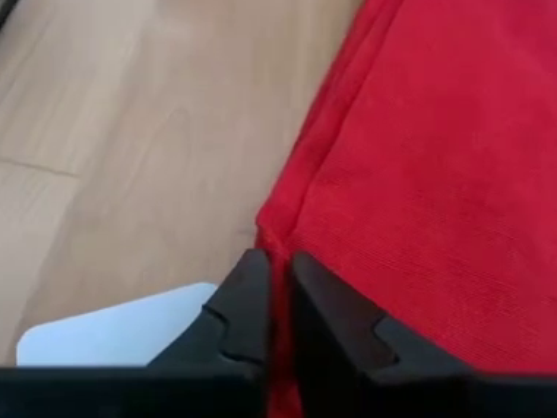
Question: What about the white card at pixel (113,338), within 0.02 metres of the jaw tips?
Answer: nope

